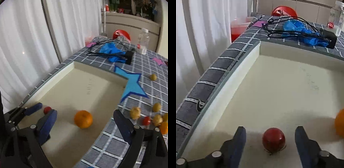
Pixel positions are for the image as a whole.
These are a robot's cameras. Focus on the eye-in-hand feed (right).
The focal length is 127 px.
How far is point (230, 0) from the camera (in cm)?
88.1
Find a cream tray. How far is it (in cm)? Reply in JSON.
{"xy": [306, 60], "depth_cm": 24.3}
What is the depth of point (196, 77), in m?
0.587
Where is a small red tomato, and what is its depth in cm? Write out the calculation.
Location: (273, 139)
Endpoints: (262, 144), (284, 135)
Apparent size = √((284 − 262)² + (144 − 135)²) = 24 px
Actual size ≈ 2.3 cm
Depth = focal length × actual size ÷ apparent size = 127 × 2.3 ÷ 24 = 12.2 cm
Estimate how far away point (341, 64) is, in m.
0.227
